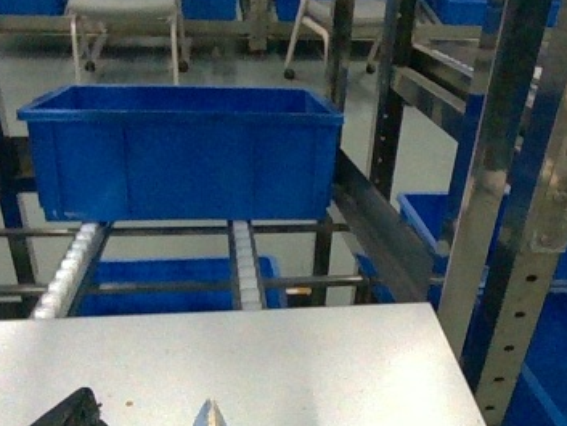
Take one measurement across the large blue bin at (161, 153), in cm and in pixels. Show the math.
Real size ≈ 44.9 cm
Opposite edges: (32, 153), (334, 153)
Size in the image = 334 - 32 = 302 px
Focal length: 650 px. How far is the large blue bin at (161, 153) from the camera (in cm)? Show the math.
Depth = focal length * real size / size in the image = 650 * 44.9 / 302 = 96.6 cm
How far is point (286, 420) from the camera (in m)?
0.498
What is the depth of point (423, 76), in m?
1.059
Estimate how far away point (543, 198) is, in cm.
61.7
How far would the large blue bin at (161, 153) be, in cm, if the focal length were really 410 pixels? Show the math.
Depth = focal length * real size / size in the image = 410 * 44.9 / 302 = 61.0 cm
